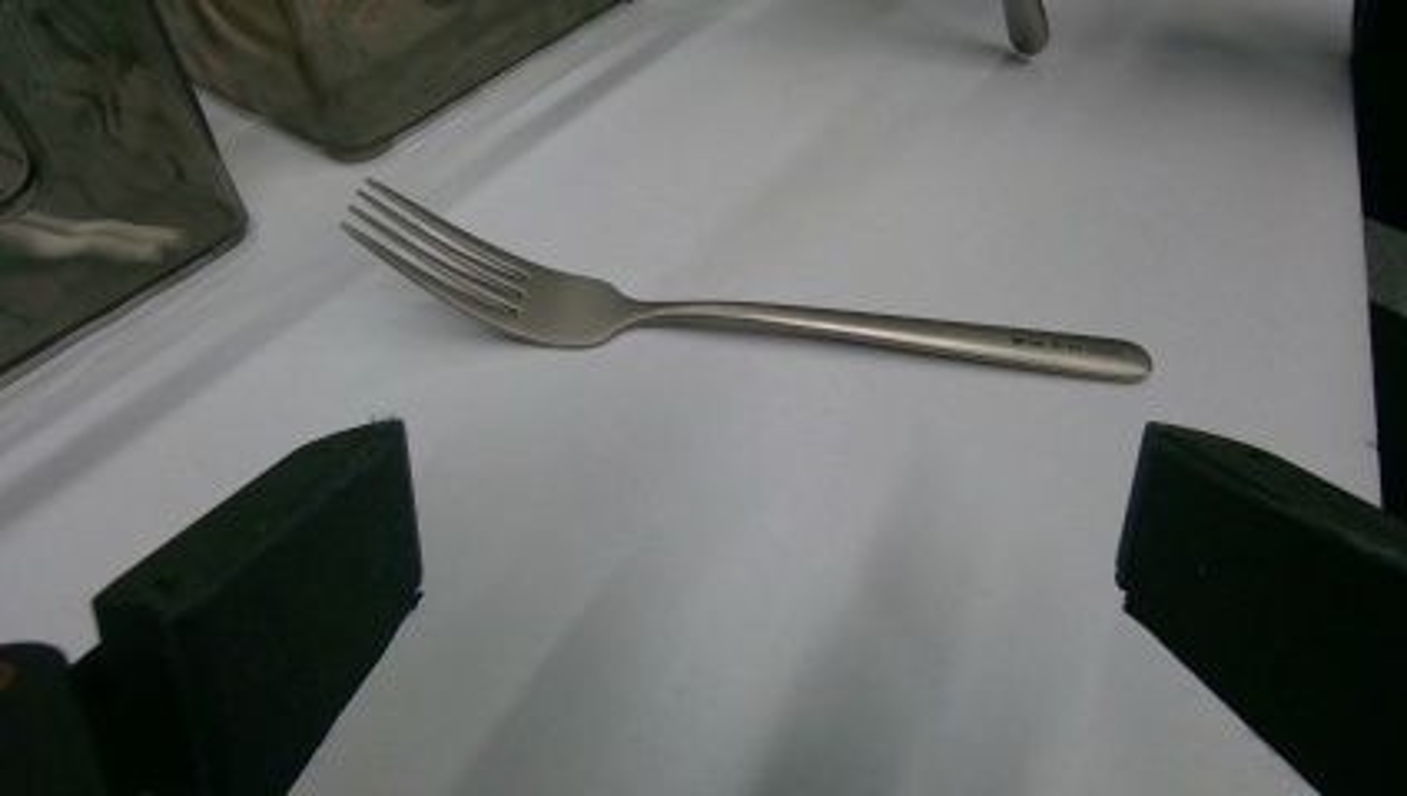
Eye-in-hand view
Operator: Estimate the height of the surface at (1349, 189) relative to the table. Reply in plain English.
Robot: It's 0.0 centimeters up.
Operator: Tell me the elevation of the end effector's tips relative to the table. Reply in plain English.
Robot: The drop is 3.7 centimeters.
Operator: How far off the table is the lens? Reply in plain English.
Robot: It's 13.0 centimeters up.
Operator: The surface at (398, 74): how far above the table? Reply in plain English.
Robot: Its height is 2.2 centimeters.
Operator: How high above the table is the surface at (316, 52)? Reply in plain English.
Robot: It's 3.3 centimeters up.
